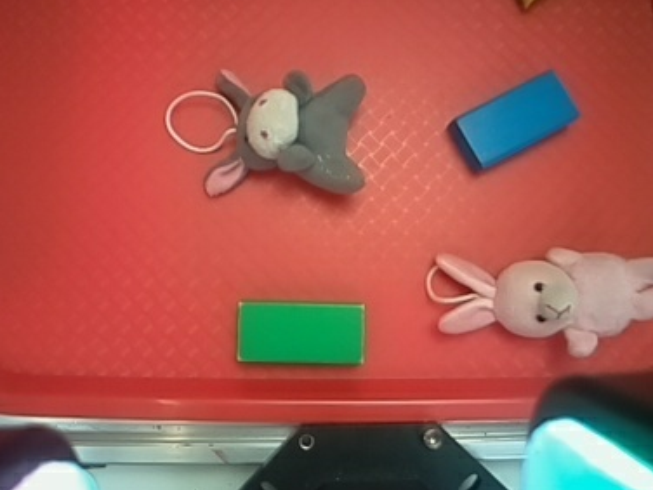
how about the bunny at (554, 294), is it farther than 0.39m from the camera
nope
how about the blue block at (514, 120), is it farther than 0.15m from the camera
yep
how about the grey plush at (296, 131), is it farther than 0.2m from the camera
yep
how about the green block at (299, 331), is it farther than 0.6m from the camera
nope
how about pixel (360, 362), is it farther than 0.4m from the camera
nope
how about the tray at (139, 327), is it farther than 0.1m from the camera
yep
